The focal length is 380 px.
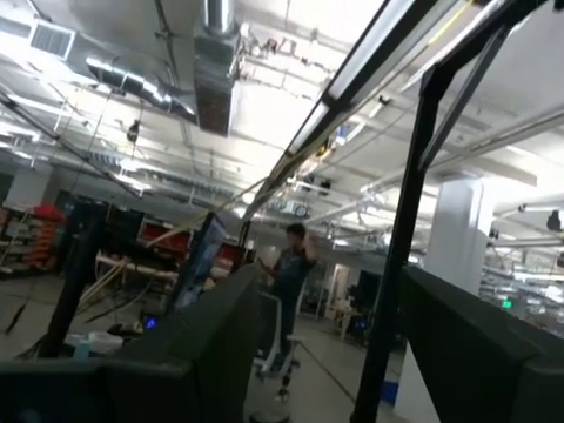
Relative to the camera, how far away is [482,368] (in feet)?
0.210

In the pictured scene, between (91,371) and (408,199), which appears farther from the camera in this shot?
(408,199)

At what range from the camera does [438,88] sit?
30.91 inches

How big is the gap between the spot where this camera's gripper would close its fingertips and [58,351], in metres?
1.101

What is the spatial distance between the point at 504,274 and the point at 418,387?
2112 mm

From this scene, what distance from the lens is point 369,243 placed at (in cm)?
532.5

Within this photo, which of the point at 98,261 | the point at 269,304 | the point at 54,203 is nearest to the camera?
the point at 98,261

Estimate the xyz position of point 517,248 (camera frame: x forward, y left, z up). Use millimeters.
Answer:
(4827, -3085, -485)

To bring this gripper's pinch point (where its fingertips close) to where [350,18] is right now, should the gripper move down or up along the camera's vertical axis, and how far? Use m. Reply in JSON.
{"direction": "up", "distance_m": 1.160}

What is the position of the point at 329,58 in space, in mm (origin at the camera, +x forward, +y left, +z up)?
(2592, -327, 1046)

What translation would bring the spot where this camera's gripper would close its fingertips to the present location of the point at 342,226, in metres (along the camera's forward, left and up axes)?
(5.406, -0.871, -0.194)

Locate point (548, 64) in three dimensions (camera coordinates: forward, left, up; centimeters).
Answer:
(224.1, -162.2, 89.8)

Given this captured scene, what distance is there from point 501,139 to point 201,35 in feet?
7.620

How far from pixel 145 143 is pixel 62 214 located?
1.311 m

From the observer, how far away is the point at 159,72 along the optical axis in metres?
3.315

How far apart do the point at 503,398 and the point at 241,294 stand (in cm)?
5.3

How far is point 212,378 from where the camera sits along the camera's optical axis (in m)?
0.064

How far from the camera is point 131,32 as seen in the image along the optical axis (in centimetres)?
287.3

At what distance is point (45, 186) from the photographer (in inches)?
186.16

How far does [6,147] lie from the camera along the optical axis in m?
4.563

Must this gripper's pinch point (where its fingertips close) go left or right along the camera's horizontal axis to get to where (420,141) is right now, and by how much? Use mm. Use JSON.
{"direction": "right", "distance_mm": 272}

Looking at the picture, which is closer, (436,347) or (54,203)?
(436,347)

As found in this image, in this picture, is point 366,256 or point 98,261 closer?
point 98,261

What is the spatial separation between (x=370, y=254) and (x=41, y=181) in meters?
4.337

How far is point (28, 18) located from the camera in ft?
9.721

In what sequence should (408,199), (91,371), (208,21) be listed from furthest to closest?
(208,21), (408,199), (91,371)

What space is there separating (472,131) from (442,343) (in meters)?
3.490
